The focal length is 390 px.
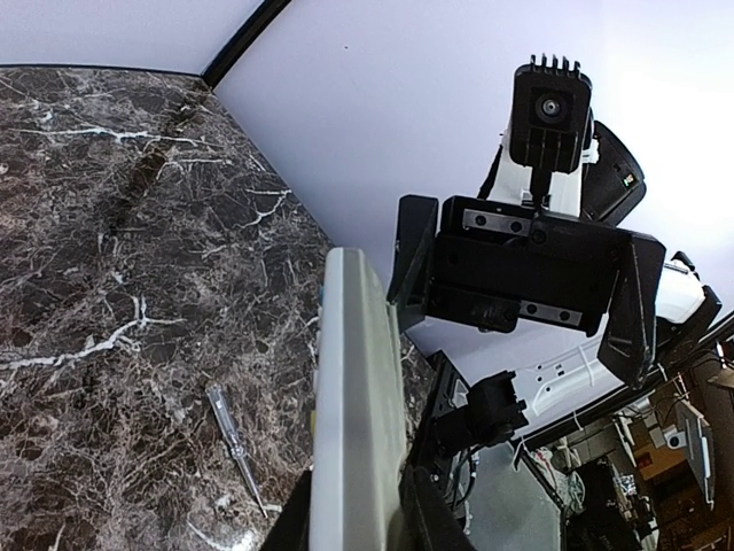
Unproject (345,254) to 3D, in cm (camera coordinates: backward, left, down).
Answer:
(-13.7, 0.4, -0.8)

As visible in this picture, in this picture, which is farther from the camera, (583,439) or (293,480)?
(583,439)

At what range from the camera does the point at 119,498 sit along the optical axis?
21.3cm

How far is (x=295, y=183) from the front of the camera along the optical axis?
0.736 meters

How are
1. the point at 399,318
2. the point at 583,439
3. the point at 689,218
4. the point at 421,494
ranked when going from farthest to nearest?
the point at 583,439 → the point at 689,218 → the point at 399,318 → the point at 421,494

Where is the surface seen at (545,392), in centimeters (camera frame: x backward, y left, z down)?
(-45.3, -24.2, 14.8)

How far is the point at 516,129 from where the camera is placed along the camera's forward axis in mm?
162

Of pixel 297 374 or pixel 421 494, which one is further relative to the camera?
pixel 297 374

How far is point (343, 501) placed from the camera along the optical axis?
6.5 cm

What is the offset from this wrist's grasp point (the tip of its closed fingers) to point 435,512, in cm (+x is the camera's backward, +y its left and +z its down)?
(2.3, -1.3, -0.6)

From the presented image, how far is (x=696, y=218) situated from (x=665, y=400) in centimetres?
38.3

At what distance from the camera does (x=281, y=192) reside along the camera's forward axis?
63.2cm

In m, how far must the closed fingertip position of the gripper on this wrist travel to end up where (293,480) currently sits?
0.291

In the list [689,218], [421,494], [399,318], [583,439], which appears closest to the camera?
[421,494]

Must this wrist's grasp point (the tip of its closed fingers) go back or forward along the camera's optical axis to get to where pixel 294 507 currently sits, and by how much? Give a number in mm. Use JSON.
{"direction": "back", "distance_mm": 19}

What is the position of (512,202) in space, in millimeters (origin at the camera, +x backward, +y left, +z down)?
(-205, -86, -41)

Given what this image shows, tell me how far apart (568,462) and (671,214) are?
3849 millimetres

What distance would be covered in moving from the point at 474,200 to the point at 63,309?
0.314m

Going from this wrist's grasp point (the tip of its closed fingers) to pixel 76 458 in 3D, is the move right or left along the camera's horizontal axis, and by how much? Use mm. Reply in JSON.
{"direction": "left", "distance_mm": 198}

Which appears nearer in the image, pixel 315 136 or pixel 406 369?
pixel 406 369

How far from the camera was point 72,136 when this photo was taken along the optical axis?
13.54 inches

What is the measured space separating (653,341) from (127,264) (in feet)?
1.296

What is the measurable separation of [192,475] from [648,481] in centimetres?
511.7

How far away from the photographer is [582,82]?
0.136m

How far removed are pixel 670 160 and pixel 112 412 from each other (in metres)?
0.816

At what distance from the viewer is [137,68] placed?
0.533 m

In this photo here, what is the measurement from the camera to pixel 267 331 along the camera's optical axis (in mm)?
435
